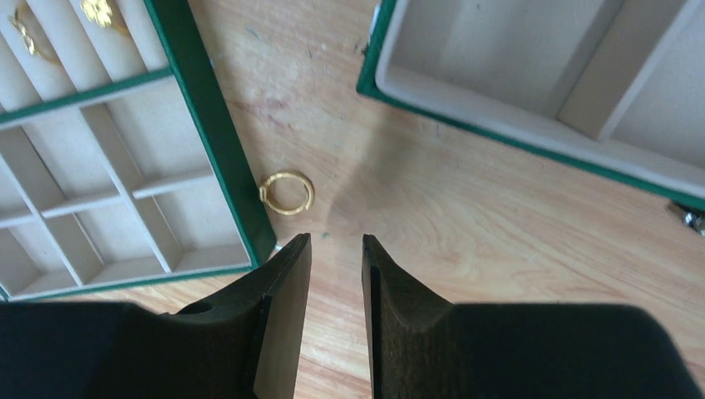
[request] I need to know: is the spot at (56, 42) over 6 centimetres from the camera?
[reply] Yes
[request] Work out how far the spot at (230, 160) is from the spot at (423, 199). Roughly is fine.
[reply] 9 centimetres
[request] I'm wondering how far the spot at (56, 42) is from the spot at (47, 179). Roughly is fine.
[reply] 7 centimetres
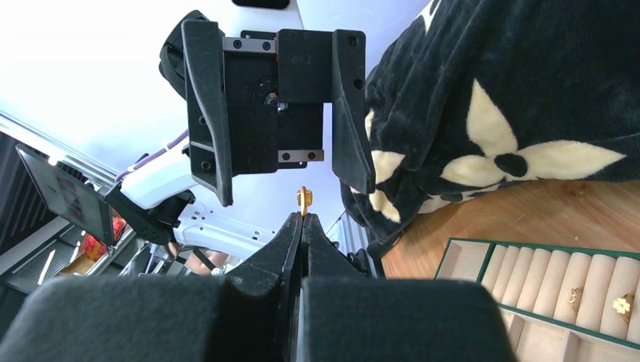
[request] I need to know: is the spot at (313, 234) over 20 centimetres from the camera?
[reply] No
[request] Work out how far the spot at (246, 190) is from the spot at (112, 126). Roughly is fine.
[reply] 34 centimetres
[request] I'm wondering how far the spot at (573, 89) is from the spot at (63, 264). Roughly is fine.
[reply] 537 centimetres
